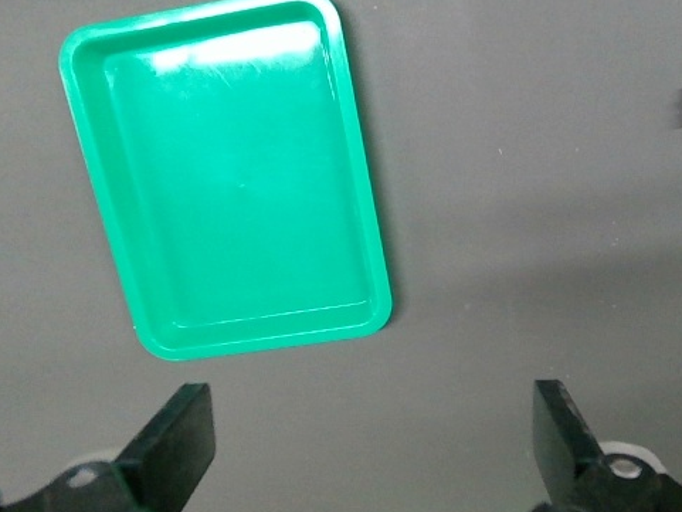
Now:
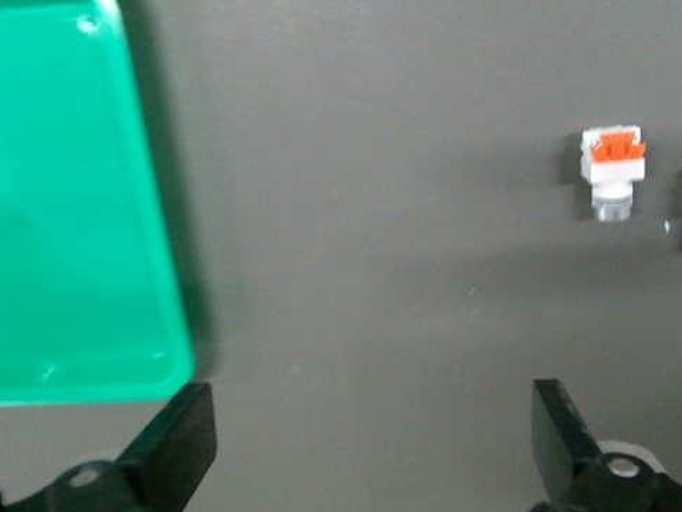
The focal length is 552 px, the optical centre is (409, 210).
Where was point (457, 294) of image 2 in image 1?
[601, 226]
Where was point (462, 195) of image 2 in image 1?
[602, 143]
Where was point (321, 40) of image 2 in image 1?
[487, 30]
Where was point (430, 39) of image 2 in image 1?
[571, 22]
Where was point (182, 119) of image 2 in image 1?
[377, 103]
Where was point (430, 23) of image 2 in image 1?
[571, 10]
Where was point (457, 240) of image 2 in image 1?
[599, 180]
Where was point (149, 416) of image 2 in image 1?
[344, 360]
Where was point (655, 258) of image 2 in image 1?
out of view
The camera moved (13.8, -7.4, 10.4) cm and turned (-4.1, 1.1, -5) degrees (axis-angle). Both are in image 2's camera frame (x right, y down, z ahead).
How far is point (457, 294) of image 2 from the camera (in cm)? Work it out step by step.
In image 1: (601, 226)
Lens distortion: small
Corrected for the turn = (601, 226) rotated by (4.1, -1.1, 5) degrees = (589, 203)
Shift in x = 589 - 457 = 132 px
Pixels from centre = 589 - 409 = 180 px
Depth = (focal length * move right - pixels from centre * move ahead) / shift = (552 * 13.8 - 180 * 10.4) / 132 = (7617.6 - 1872) / 132 = 5745.6 / 132 = 43.5 cm
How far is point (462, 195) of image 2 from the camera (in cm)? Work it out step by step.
In image 1: (602, 143)
Lens distortion: small
Corrected for the turn = (602, 143) rotated by (4.1, -1.1, 5) degrees = (599, 120)
Shift in x = 599 - 462 = 137 px
Pixels from centre = 599 - 409 = 190 px
Depth = (focal length * move right - pixels from centre * move ahead) / shift = (552 * 13.8 - 190 * 10.4) / 137 = (7617.6 - 1976) / 137 = 5641.6 / 137 = 41.2 cm
